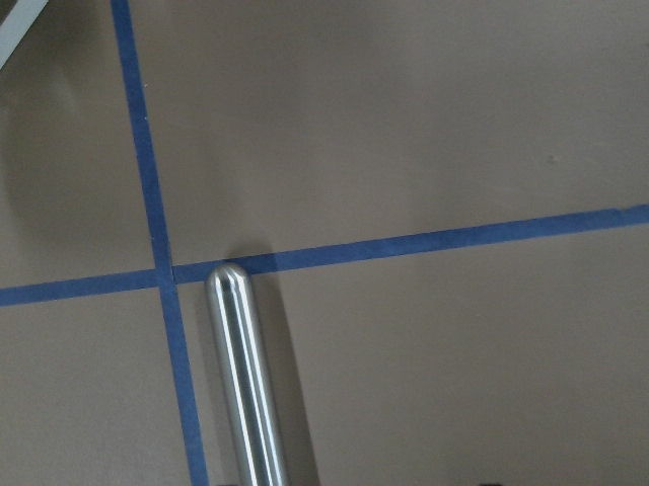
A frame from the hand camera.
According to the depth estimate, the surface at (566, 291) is 239 mm from the camera.
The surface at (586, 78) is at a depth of 233 mm.
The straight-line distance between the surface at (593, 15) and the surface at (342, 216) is 158 mm.
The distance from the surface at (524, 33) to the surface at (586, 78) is 38 mm.
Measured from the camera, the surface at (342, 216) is 246 mm away.
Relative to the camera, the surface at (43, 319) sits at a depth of 262 mm.
